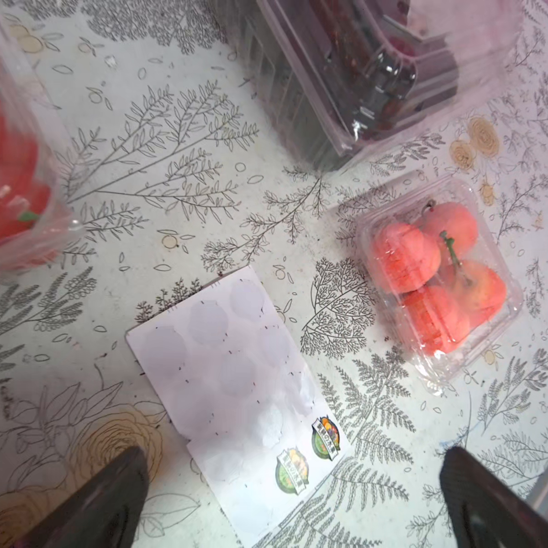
From the jaws, how far left or right is the sticker sheet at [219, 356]?
left by 1.6 inches

How much further along its pointing direction must the tool tip go to reach the level of the sticker sheet?
2.6 inches

